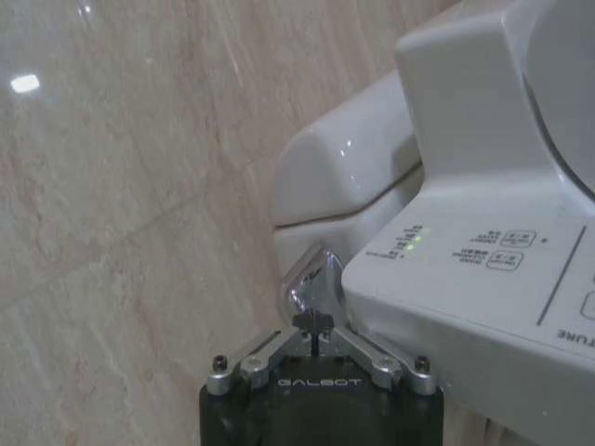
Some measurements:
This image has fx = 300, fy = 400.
Point (58, 161) — depth? Roughly is fine. Tell me briefly.
=> Somewhere near 26 centimeters.
how far away is point (173, 227) from the white tank housing at (344, 177)
Roughly is fine. Tell me briefly.
=> approx 17 centimeters
camera-to-white tank housing at (344, 177) minus camera-to-point (283, 415)? Roughly is fine. Tell me briefly.
=> Roughly 14 centimeters farther from the camera.
Depth estimate for the small chrome flush lever at (309, 287), please. Roughly is fine. Tell me briefly.
=> I'd say 21 centimeters.
Where along the depth axis is point (418, 114), counting from the camera? Roughly is fine. Tell me briefly.
=> Estimated at 20 centimeters.
In terms of distance from the camera, does point (173, 227) exceed point (572, 334)? Answer yes or no.
=> yes
closer to camera: point (440, 28) or point (110, 275)? Tell me briefly.
=> Point (440, 28) sits closer.
Next, the distance between the small chrome flush lever at (309, 287) and point (572, 334). Roughly is fine. Tell me briefly.
=> Around 14 centimeters, point to point.
